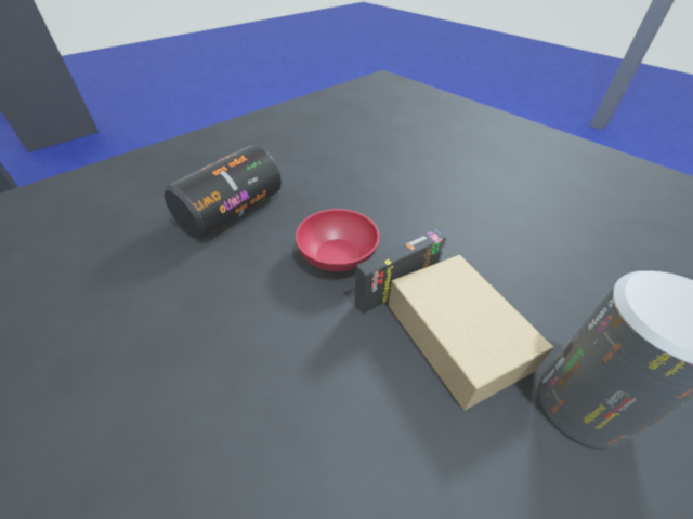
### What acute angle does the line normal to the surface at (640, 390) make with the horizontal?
Approximately 0°

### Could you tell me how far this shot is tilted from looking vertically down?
Approximately 45°

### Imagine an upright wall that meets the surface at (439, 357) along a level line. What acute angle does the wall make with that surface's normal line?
Approximately 90°

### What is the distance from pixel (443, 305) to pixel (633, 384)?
Approximately 13.3 cm

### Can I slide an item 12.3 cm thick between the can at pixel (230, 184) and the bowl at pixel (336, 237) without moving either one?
Nope

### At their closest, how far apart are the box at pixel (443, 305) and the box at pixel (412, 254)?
Approximately 0.4 cm

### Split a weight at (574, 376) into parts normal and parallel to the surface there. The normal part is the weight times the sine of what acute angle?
Approximately 0°

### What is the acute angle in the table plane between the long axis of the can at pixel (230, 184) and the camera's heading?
Approximately 37°

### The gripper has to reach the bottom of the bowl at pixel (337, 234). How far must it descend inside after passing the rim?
Approximately 2.7 cm

